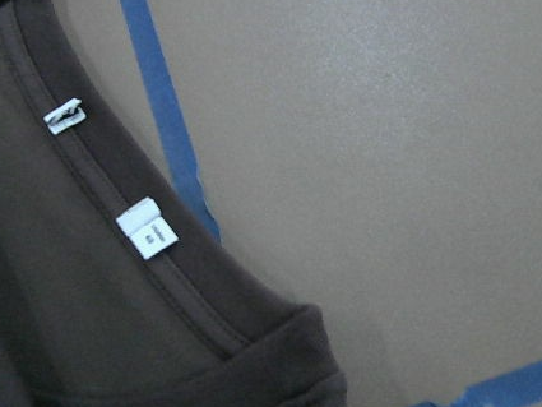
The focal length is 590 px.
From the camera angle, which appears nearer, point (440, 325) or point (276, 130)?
point (440, 325)

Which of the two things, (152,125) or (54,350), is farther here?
(152,125)

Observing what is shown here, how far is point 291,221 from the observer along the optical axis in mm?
194

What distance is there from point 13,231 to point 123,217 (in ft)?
0.124

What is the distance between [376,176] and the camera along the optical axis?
0.197 metres

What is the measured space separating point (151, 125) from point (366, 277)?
0.092m

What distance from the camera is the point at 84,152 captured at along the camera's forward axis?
20.7 cm

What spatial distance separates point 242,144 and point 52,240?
71 mm

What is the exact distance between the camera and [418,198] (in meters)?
0.193

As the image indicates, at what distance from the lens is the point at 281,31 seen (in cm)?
21.9

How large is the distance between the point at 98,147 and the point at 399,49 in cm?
11.4

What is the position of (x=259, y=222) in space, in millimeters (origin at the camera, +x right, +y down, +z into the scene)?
(-4, 6, 194)

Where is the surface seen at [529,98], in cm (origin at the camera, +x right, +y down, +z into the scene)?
(8.9, -3.6, 20.2)

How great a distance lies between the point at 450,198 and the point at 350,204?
1.28 inches

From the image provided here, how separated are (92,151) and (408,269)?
0.115 metres

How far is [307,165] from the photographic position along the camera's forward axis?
200 mm

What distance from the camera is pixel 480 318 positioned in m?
0.179

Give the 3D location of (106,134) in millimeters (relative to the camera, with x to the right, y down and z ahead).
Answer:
(-59, -25, 208)

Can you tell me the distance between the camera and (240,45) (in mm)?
218

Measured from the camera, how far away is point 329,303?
18.4 cm

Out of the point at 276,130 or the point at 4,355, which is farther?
the point at 276,130
